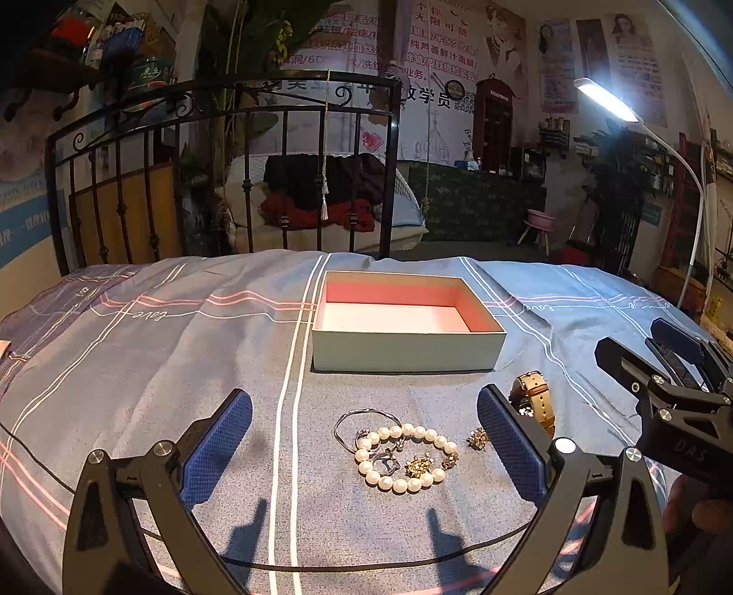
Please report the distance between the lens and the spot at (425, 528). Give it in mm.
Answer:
132
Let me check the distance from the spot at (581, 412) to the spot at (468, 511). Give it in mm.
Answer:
169
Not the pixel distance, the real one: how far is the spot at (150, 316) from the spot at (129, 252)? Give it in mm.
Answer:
617
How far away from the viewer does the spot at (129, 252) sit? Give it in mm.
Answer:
679
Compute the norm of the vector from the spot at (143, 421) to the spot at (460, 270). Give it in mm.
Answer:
555
